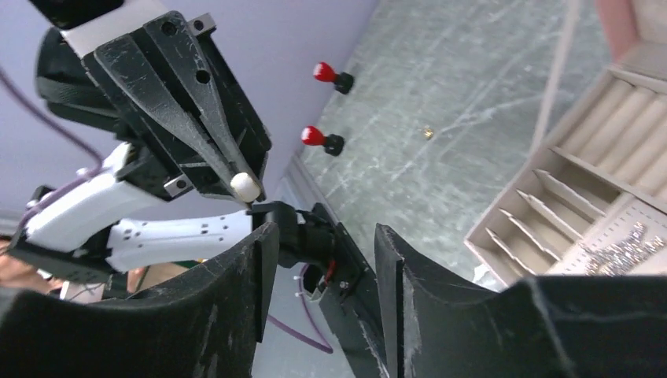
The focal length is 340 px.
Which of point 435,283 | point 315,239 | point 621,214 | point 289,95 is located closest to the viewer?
point 435,283

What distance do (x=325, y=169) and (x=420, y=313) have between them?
0.62 meters

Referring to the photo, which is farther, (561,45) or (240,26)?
(240,26)

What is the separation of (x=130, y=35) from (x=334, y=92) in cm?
57.5

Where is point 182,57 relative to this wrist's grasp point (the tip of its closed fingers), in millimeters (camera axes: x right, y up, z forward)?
(-84, 93, 44)

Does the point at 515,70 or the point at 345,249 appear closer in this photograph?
the point at 515,70

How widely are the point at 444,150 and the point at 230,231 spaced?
0.32 metres

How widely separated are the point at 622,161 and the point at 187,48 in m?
0.29

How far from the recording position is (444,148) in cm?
44.8

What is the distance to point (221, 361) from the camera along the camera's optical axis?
83 mm

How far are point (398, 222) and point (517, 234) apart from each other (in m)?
0.21

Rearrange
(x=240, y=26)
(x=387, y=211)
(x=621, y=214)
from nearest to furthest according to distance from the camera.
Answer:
(x=621, y=214)
(x=387, y=211)
(x=240, y=26)

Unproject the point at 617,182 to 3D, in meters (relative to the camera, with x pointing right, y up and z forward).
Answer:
(0.181, 0.003, 0.221)

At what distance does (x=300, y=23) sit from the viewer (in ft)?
2.18

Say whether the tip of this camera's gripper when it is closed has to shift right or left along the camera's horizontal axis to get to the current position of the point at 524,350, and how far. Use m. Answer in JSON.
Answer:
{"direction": "right", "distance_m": 0.028}

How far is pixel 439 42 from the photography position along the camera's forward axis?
20.00 inches

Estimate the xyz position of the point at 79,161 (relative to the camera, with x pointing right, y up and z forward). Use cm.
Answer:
(-49.5, 4.9, 64.3)

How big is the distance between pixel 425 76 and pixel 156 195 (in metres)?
0.40

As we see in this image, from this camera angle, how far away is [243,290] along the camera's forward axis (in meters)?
0.10

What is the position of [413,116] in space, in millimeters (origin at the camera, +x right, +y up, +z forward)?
(111, 107, 512)

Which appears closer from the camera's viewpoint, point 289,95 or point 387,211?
point 387,211

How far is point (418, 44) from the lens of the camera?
0.55 meters

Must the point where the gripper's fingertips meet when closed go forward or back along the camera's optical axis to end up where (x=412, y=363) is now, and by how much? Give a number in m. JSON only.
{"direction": "back", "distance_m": 0.066}

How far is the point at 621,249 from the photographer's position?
209 millimetres

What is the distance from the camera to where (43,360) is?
0.04m

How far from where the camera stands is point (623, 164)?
0.748 feet

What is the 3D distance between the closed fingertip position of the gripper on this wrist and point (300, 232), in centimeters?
39.2
